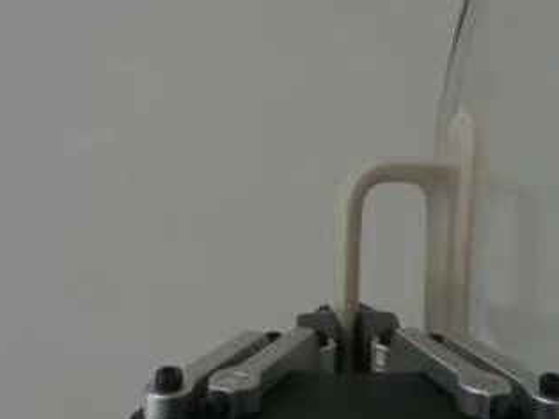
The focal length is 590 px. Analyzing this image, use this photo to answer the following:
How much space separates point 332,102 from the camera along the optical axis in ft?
1.927

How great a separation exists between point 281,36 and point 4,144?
0.329 metres

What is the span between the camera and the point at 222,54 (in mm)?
607

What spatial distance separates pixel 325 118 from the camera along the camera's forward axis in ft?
1.937

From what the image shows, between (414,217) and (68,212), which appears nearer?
(414,217)

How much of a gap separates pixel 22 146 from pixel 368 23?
1.304 ft

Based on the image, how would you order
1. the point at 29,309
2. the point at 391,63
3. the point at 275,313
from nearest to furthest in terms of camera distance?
the point at 391,63, the point at 275,313, the point at 29,309

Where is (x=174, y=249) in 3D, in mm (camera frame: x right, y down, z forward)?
(-111, 42, 639)

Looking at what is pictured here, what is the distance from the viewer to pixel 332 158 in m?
0.593

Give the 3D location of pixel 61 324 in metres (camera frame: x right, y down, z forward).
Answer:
(-0.241, 0.126, 0.676)

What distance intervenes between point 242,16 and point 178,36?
0.233 ft

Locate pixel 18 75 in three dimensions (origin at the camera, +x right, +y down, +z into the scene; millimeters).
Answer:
(-282, -146, 645)

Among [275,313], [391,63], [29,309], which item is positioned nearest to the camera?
[391,63]

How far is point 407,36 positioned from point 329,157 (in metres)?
0.144

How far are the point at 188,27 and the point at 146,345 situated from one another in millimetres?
344

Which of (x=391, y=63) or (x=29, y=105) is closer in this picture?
(x=391, y=63)

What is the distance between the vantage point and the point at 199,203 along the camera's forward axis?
62.8 centimetres

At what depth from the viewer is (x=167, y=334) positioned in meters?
0.650

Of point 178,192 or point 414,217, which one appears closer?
point 414,217

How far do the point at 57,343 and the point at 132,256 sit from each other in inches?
5.30

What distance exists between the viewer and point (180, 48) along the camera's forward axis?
2.014 feet

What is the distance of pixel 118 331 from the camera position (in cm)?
66.3

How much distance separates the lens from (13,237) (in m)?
0.675
